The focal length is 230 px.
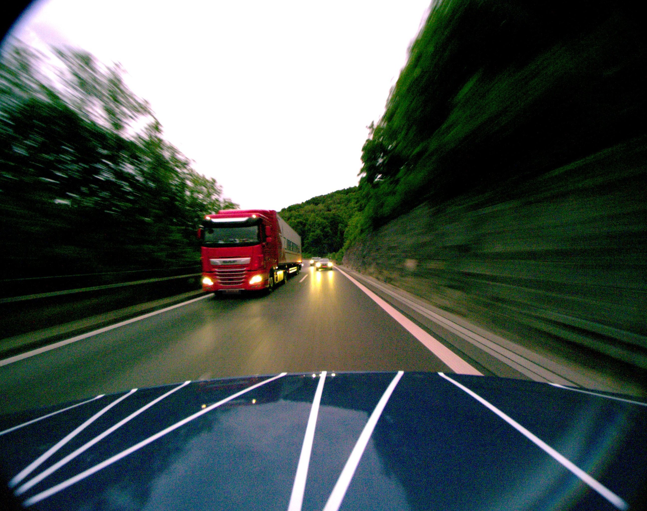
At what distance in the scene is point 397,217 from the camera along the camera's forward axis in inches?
557

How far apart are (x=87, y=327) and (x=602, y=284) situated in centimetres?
981

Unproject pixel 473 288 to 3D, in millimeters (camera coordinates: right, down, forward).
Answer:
(3351, 690, 5108)

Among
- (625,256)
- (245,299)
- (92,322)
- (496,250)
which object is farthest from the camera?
(245,299)

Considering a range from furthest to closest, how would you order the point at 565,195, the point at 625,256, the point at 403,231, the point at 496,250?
1. the point at 403,231
2. the point at 496,250
3. the point at 565,195
4. the point at 625,256

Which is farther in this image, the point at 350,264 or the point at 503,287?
the point at 350,264

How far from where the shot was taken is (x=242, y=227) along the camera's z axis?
8.81 m

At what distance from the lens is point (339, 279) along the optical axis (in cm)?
1559

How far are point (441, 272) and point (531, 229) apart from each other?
2712mm

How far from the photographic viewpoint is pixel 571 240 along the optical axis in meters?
3.39

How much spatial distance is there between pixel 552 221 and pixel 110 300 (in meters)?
10.4

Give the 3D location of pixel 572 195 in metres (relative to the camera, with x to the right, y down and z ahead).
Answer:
(3.95, -0.99, 3.61)

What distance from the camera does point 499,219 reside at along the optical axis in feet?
16.6

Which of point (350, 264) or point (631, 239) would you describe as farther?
point (350, 264)

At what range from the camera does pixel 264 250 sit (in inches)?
363

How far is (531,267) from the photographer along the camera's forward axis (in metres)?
3.94

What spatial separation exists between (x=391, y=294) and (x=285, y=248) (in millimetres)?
7259

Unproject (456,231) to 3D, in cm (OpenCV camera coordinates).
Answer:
(386, -76, 666)

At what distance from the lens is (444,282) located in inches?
255

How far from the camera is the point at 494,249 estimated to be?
4.89 m

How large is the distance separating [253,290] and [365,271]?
437 inches

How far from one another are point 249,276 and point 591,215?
28.8 ft
